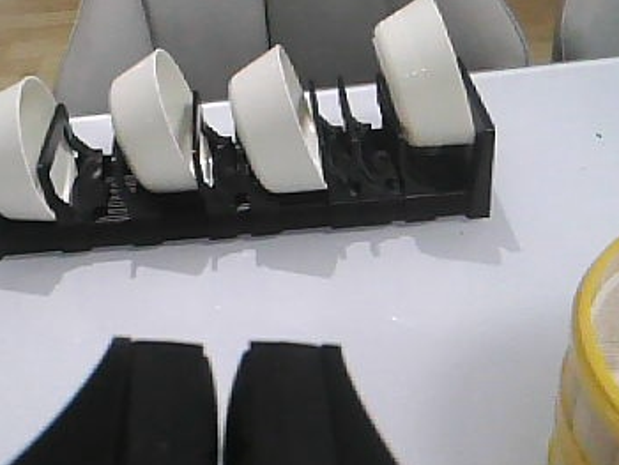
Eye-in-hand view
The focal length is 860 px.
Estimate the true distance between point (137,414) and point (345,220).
23 in.
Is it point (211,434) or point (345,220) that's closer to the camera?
Point (211,434).
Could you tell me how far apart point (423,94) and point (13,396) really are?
14 in.
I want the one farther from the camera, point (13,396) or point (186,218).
Point (186,218).
